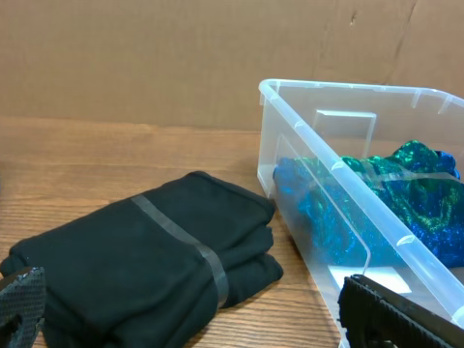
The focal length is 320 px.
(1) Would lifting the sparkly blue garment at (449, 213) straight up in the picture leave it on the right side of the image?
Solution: yes
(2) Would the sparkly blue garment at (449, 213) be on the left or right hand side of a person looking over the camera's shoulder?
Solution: right
